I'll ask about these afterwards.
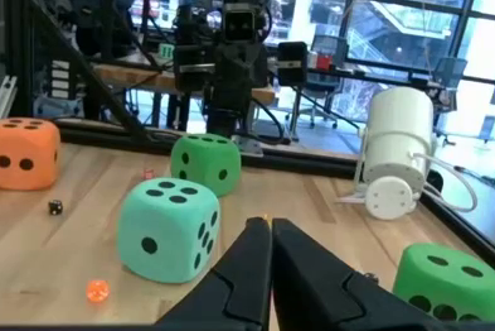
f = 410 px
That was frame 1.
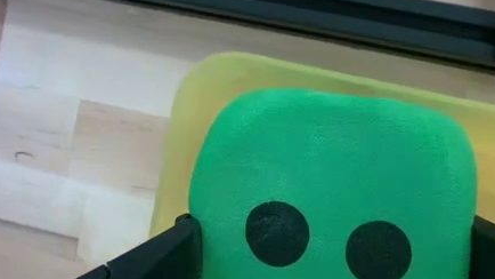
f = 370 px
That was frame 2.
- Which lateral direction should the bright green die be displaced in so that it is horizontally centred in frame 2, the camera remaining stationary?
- Left
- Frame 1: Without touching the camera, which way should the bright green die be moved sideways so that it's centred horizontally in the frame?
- Left
